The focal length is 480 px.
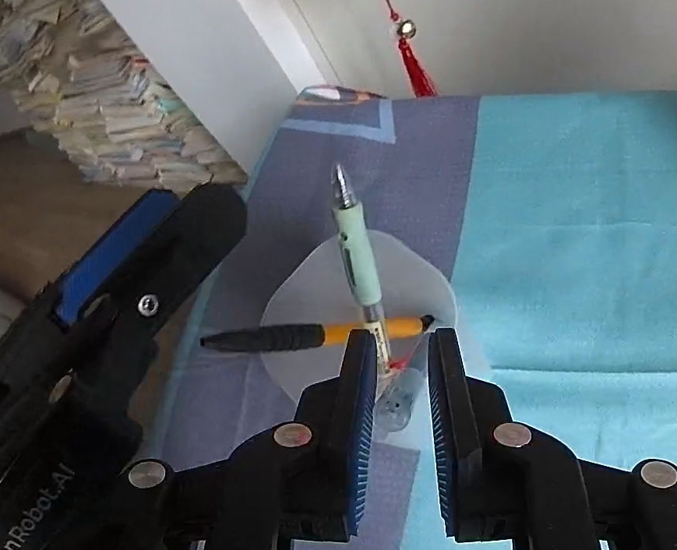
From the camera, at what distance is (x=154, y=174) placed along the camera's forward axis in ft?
4.179

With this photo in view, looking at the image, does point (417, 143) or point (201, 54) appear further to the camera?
point (201, 54)

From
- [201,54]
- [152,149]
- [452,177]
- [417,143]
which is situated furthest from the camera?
[152,149]

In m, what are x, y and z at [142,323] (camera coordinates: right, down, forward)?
(-0.046, 0.012, 0.105)

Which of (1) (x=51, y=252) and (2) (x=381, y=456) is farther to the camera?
(1) (x=51, y=252)

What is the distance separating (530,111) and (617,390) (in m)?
0.189

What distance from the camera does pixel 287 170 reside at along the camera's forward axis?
1.168 feet

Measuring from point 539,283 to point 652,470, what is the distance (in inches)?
7.43

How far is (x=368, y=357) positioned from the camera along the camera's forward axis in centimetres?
10.6

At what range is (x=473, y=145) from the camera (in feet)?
0.968

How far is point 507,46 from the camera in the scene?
0.485 m

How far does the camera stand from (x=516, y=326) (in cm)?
23.4

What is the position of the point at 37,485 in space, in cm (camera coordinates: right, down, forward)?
(-5.6, 4.0, 7.0)

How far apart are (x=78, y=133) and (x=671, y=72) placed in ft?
4.710

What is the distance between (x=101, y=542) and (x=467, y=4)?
543mm

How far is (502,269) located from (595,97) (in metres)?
0.140

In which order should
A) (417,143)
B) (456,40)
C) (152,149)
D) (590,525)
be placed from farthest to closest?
1. (152,149)
2. (456,40)
3. (417,143)
4. (590,525)

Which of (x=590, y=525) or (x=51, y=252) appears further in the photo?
(x=51, y=252)

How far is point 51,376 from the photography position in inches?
3.50

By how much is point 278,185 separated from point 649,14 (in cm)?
41.2

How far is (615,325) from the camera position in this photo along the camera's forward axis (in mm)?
210

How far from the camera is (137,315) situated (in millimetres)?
104

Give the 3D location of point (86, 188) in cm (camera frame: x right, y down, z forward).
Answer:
(-93.3, -28.4, 156.8)
